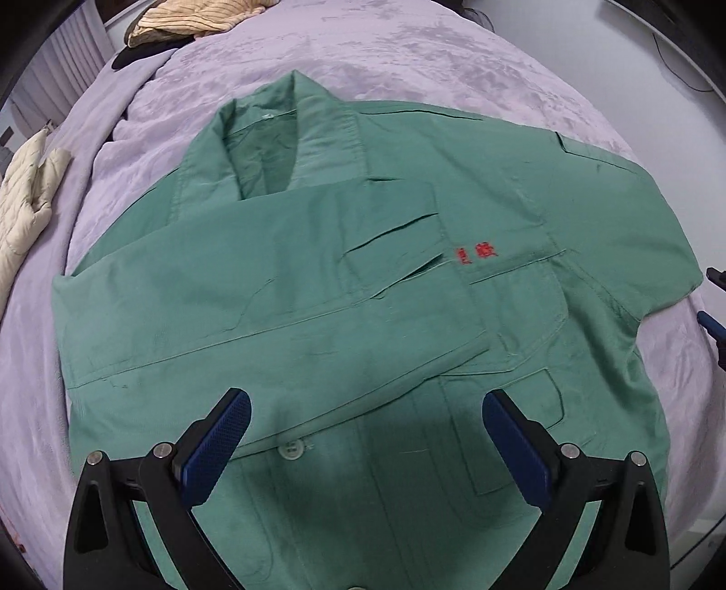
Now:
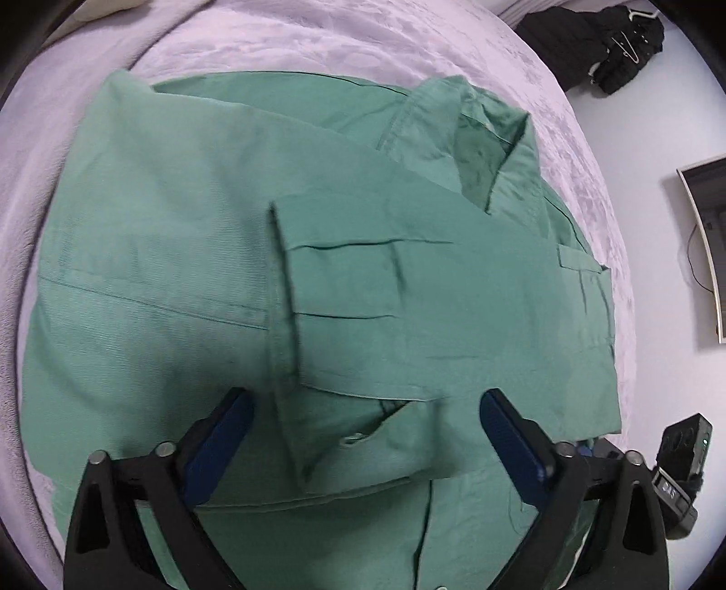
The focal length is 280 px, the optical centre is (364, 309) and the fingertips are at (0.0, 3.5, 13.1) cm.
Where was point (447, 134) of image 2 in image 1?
[217, 164]
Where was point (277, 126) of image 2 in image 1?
[120, 256]
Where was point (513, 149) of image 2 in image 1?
[298, 111]
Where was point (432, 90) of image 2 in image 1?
[194, 145]
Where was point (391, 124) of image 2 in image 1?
[172, 199]
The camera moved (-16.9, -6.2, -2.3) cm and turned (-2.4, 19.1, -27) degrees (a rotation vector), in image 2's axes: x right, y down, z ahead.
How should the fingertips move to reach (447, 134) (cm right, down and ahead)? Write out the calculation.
Match in image 1: (217, 164)
Lens distortion: too large to triangulate
Depth by eye: about 17.0 cm
Right of the camera: about 6.1 cm
Down from the camera: about -12.8 cm
From the fingertips = (right, down, depth) - fingertips = (6.1, -12.8, 17.0) - (0.0, 3.5, 13.1) = (6.1, -16.3, 3.9) cm
If I closed now, would that point be between the fingertips? no
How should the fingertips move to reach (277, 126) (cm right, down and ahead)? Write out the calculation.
Match in image 1: (120, 256)
Lens distortion: too large to triangulate
Depth by eye: about 12.1 cm
Right of the camera: about -4.6 cm
Down from the camera: about -9.7 cm
From the fingertips = (right, down, depth) - fingertips = (-4.6, -9.7, 12.1) - (0.0, 3.5, 13.1) = (-4.6, -13.2, -1.0) cm
If I closed now, would that point be between the fingertips? no
